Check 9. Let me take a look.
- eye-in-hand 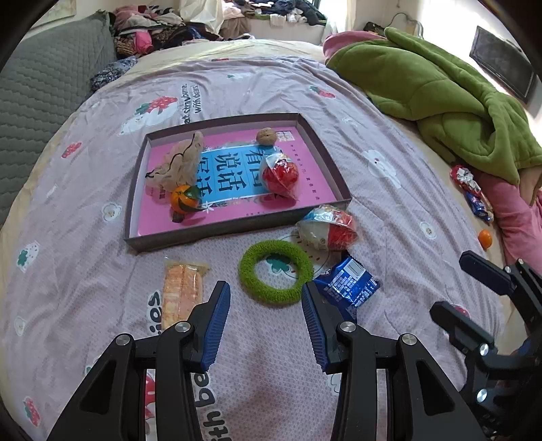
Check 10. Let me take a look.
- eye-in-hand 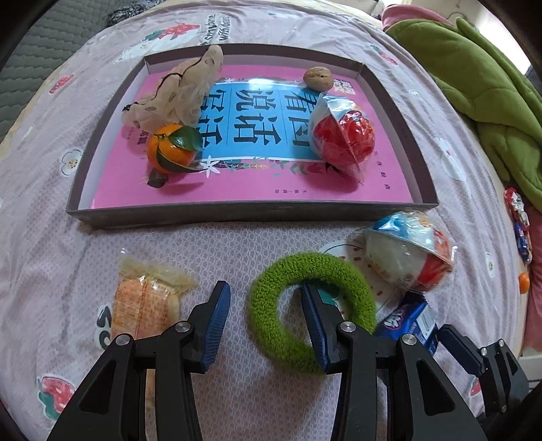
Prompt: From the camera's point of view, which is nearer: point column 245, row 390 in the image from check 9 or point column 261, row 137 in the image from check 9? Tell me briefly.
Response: Going with point column 245, row 390 in the image from check 9.

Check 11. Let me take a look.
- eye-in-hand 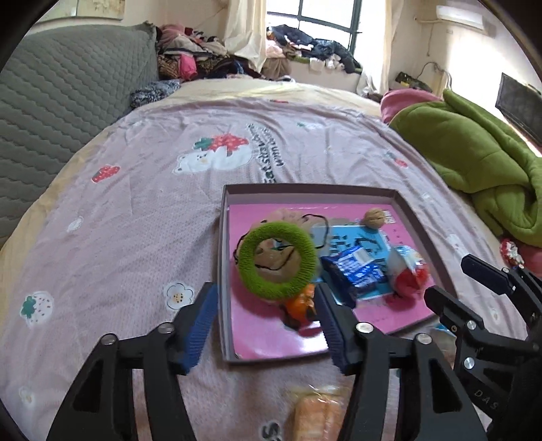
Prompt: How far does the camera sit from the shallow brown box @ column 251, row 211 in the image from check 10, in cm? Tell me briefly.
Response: That's 12.6 cm.

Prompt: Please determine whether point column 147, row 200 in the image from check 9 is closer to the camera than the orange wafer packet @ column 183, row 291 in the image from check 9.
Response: no

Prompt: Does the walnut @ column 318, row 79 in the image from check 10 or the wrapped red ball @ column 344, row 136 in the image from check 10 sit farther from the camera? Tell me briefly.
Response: That's the walnut.

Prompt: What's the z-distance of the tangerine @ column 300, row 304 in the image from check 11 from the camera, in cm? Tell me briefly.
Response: Approximately 18.3 cm.

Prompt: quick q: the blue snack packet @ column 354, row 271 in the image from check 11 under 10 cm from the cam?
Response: no

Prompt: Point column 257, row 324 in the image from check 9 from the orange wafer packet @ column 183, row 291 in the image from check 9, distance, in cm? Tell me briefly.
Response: Just about 8.2 cm.

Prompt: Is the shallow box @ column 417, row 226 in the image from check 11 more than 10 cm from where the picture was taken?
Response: yes

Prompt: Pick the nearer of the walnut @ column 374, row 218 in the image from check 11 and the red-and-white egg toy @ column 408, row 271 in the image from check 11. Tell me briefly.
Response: That would be the red-and-white egg toy.

